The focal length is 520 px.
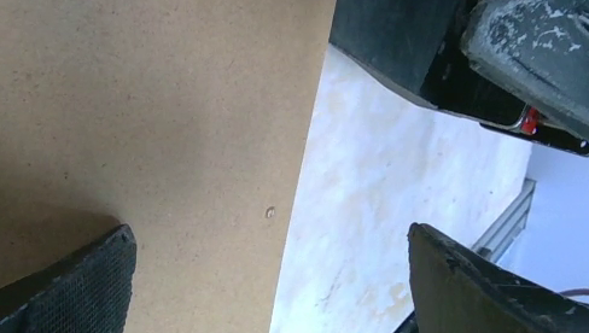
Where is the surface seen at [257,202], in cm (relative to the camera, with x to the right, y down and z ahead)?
(-1.4, 1.4, 19.9)

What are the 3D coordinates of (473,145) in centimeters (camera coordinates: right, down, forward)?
(15.5, -1.8, 46.0)

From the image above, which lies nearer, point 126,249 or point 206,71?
point 126,249

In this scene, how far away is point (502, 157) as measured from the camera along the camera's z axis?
559 millimetres

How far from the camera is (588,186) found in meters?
0.719

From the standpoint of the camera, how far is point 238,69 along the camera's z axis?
6.69 inches

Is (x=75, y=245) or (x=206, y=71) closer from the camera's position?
(x=75, y=245)

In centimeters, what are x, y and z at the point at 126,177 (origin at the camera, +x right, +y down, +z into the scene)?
(-4.8, 0.3, 14.7)

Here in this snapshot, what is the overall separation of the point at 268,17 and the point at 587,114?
0.324ft

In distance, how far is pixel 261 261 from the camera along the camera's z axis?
21.4cm

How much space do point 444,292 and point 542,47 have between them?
67mm

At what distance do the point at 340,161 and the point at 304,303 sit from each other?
0.255 feet

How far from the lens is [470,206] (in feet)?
1.661

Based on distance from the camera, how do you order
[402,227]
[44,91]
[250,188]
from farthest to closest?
[402,227] → [250,188] → [44,91]

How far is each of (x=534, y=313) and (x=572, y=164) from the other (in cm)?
72.4

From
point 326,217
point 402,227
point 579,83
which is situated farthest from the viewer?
point 402,227

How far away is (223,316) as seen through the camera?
0.205 metres

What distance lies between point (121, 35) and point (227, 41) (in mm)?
39

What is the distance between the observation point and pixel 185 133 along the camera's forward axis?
16.0 centimetres

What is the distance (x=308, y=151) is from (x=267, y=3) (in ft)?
0.277

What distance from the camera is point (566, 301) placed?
3.69 inches

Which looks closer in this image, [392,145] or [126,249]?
[126,249]

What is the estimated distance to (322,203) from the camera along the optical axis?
263 millimetres
